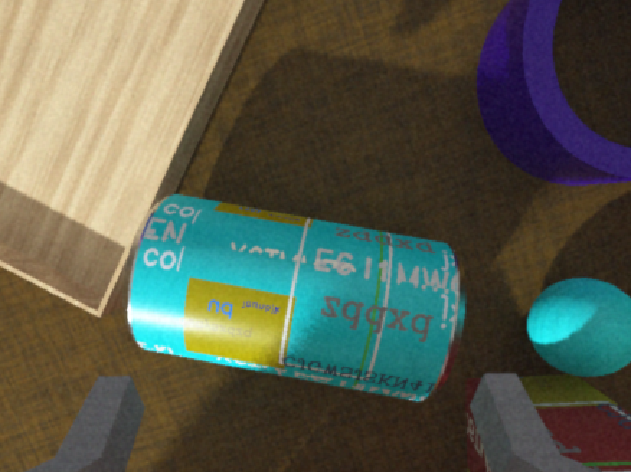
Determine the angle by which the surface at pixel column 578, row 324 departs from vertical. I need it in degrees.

Approx. 53 degrees.

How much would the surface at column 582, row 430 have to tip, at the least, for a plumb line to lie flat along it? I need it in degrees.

Approx. 0 degrees.

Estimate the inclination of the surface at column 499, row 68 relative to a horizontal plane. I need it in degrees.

Approx. 90 degrees.

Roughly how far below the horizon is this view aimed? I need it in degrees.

Approx. 85 degrees.

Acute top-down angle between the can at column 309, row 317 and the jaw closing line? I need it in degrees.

Approx. 10 degrees.

